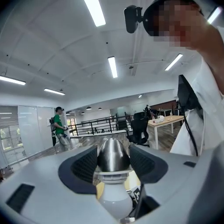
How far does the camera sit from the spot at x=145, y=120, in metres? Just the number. 1.53
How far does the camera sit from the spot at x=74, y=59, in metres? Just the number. 2.21
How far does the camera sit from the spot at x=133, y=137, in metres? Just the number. 1.60
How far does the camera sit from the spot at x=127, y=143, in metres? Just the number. 2.45
